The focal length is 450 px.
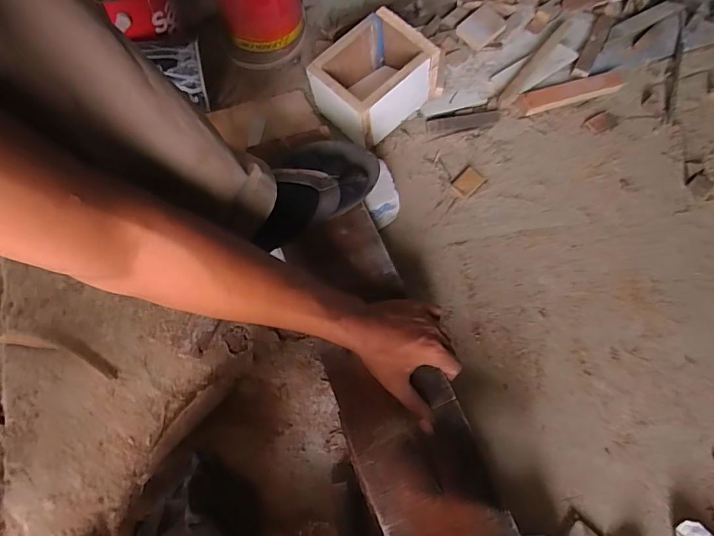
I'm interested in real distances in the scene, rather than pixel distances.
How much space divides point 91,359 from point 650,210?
2.718 feet

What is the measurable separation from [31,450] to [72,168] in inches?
17.63

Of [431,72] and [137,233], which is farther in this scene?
[431,72]

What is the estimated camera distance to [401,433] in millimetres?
464

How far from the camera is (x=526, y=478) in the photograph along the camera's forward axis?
53.0cm

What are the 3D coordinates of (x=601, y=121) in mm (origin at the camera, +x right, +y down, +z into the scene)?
(423, -254, 786)

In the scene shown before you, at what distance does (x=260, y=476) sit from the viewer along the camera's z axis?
20.63 inches

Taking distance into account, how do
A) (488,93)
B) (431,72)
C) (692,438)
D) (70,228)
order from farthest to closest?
(488,93) > (431,72) > (692,438) > (70,228)

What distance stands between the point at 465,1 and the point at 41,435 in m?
0.97

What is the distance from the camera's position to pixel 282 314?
15.39 inches

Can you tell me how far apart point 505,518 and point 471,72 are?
0.71 m

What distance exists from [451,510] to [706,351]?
0.43 meters

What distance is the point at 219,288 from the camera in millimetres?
338

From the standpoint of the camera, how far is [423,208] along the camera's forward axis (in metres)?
0.70

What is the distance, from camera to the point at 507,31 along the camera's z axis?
0.86 m

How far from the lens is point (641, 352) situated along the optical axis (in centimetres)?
60.4

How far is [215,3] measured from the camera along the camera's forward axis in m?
0.77

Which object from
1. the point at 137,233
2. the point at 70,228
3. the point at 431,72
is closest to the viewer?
the point at 70,228

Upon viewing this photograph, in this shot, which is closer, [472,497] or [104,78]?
[104,78]

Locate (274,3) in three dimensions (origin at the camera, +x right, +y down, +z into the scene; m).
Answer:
(-0.136, -0.436, 0.750)

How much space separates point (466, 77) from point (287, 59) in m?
0.32

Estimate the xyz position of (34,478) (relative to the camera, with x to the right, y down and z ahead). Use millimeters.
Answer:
(-369, 241, 520)

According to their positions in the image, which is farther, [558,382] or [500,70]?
[500,70]
